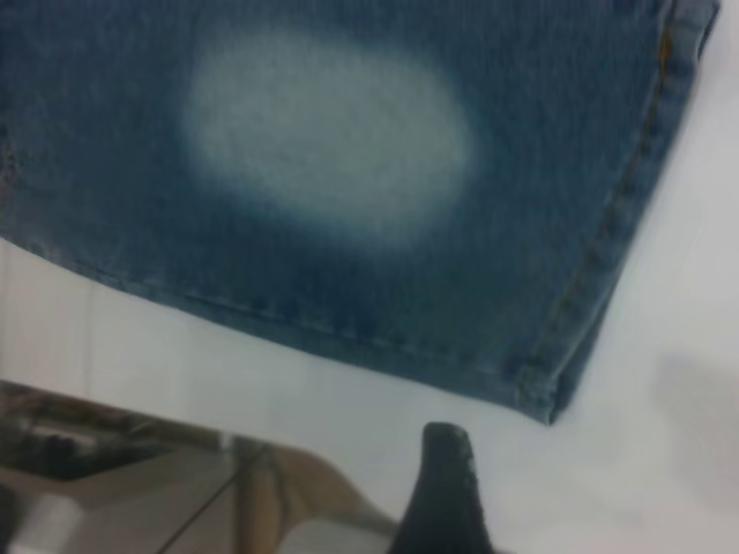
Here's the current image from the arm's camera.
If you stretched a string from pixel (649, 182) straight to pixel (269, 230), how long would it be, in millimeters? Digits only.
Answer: 189
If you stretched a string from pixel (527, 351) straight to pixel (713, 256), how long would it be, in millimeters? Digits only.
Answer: 86
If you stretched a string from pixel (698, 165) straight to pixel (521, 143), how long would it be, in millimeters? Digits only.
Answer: 74
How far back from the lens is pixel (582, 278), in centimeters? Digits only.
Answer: 31.1
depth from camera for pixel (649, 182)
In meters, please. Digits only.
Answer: 0.301
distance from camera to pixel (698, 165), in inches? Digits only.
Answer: 11.6
